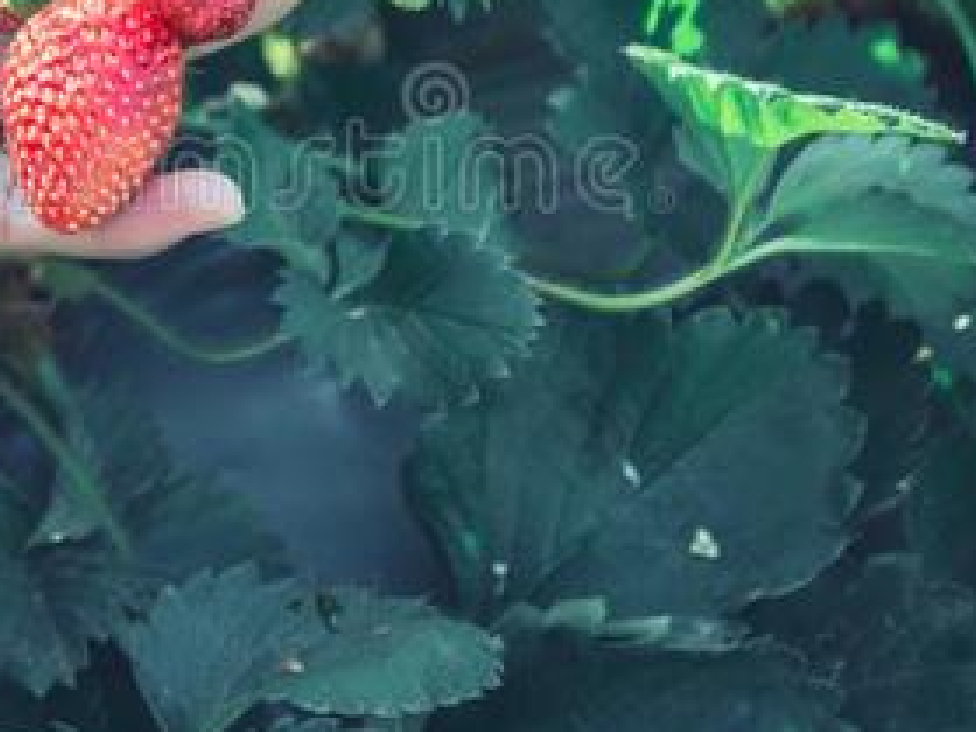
Q: Before I go further, how long is the green leaf located at (x=645, y=471)?
A: 81 mm.
Q: Find the depth of the red strawberry located at (x=89, y=103).
A: 578 mm.
